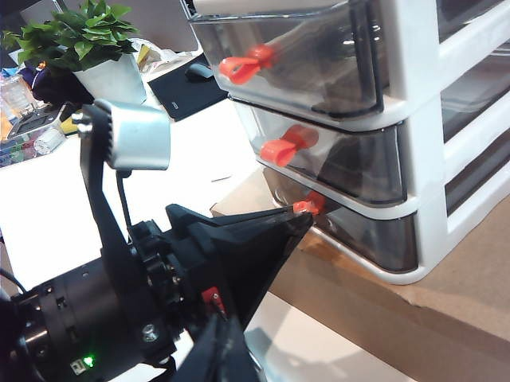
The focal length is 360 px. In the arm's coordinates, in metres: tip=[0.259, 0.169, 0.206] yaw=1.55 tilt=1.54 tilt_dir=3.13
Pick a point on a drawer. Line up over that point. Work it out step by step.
Drawer: at (414, 159)
Going straight down, the gripper lands: below the image
Offset right in the image ≈ 0.074 m
Offset up in the image ≈ 0.079 m
Image right, in the arm's axes = (cos(yaw), sin(yaw)) = (cos(1.55), sin(1.55)) = (0.021, 1.000)
Image up, in the arm's axes = (-sin(yaw), cos(yaw)) = (-1.000, 0.021)
Move = offset right · image right + offset up · image up = 0.074 · (0.021, 1.000) + 0.079 · (-1.000, 0.021) = (-0.077, 0.076) m
New position = tip + move = (0.259, 0.169) + (-0.077, 0.076) = (0.182, 0.245) m
Length of the move = √((-0.077)² + 0.076²) = 0.108 m
Lined up before the move (within 0.02 m)? 0.108 ≥ 0.02, so no
